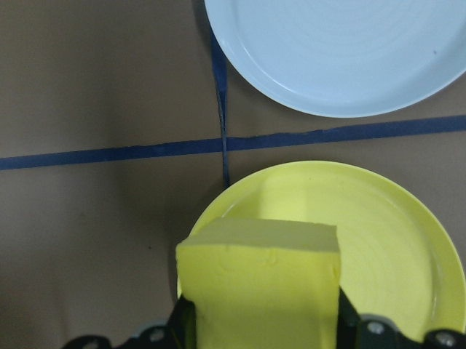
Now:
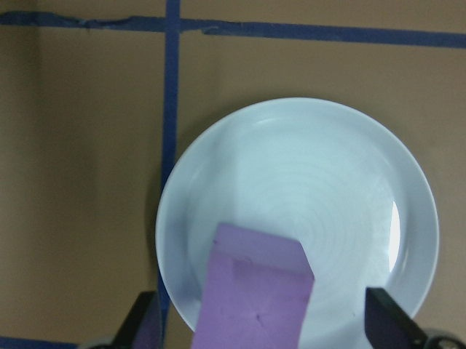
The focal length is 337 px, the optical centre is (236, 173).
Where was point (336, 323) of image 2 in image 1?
[410, 65]
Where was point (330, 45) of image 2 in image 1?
out of view
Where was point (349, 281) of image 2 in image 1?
[420, 13]
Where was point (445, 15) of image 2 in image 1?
out of view
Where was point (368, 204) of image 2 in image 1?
out of view
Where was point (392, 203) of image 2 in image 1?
out of view
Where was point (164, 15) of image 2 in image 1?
out of view
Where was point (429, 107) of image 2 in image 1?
out of view
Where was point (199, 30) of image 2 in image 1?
out of view
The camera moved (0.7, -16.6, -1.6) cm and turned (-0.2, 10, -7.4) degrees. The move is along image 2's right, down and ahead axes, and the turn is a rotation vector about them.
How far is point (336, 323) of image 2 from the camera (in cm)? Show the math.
Same point in image 1: (410, 65)
Lens distortion: small
Without the rotation = (410, 65) rotated by (0.2, -10, 7.4) degrees = (353, 90)
Disparity in y = 90 - 323 = -233 px
Pixels from centre = 90 - 173 = -83 px
Depth = (focal length · move down - pixels from centre · move ahead) / disparity = (337 · (-16.6) - (-83) · (-1.6)) / (-233) = (-5594.2 - 132.8) / (-233) = -5727 / (-233) = 24.6 cm
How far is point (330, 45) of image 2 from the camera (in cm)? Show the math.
Same point in image 1: out of view, so can't triangulate
Depth by eye ≈ 22.9 cm
